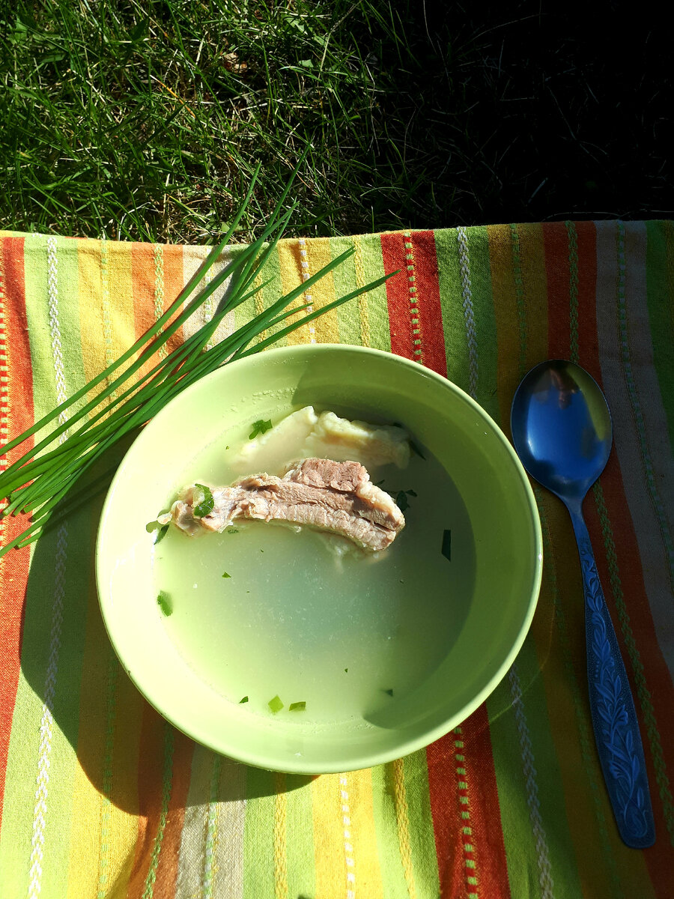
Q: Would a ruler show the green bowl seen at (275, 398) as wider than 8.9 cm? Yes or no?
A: Yes.
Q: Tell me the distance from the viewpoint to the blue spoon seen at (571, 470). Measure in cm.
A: About 32.7 cm.
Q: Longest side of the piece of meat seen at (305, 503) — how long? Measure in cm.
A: About 8.4 cm.
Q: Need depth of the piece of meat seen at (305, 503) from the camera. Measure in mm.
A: About 312 mm.
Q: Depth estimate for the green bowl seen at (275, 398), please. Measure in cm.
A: About 31.9 cm.
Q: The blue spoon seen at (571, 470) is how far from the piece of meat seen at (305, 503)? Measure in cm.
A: About 10.5 cm.
